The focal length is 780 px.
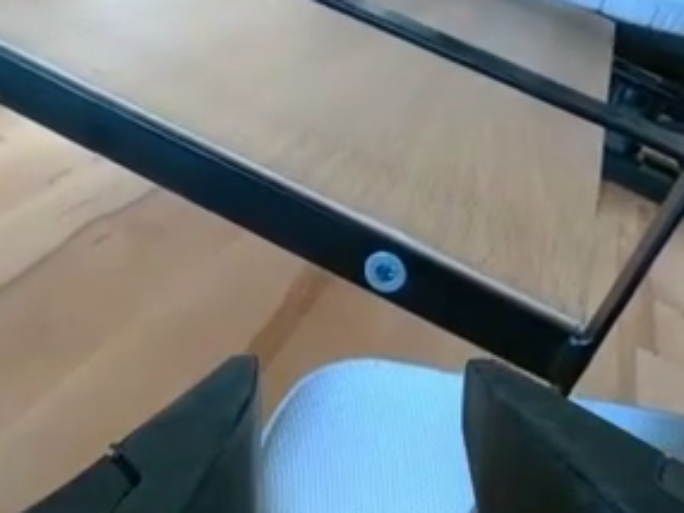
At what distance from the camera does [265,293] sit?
379 millimetres

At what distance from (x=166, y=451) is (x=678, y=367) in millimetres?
445

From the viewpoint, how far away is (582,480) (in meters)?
0.072

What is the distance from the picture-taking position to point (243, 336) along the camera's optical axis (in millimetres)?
348

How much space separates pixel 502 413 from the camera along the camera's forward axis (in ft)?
0.296

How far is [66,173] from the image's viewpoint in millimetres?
408

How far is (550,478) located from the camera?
79mm

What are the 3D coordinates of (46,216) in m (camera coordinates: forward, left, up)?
(0.373, 0.145, 0.019)

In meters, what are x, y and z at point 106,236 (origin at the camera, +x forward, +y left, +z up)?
(0.376, 0.116, 0.010)

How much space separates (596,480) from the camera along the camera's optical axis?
7.1 centimetres

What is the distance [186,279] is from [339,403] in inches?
4.79

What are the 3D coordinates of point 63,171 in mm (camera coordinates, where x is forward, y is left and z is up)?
(410, 150, 46)

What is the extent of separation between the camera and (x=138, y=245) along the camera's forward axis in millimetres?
379

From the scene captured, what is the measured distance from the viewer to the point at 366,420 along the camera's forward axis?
11.06 inches
